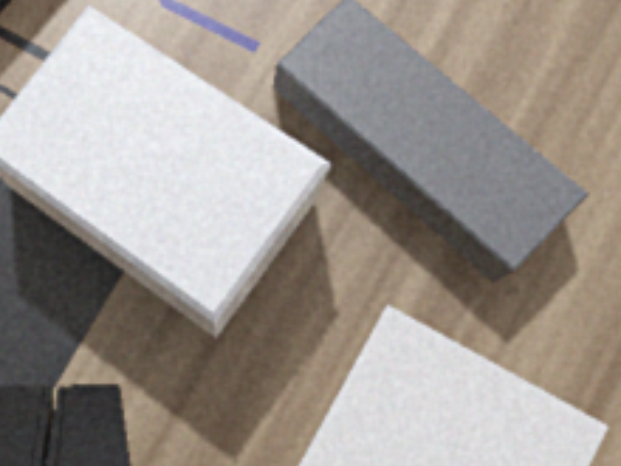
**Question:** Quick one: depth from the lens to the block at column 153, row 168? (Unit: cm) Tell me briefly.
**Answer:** 14.7 centimetres, roughly.

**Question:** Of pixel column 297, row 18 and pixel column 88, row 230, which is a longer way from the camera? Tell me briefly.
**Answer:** Pixel column 297, row 18, I'd say.

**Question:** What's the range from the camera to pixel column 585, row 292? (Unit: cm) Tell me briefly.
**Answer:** Close to 17.7 centimetres.

